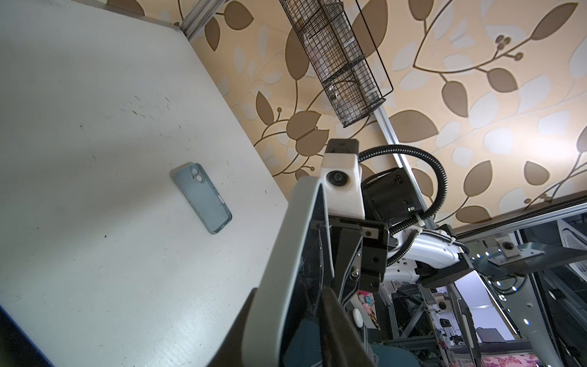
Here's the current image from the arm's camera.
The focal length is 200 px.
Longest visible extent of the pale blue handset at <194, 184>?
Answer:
155 mm.
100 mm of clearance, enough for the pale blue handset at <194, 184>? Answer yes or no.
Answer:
Yes.
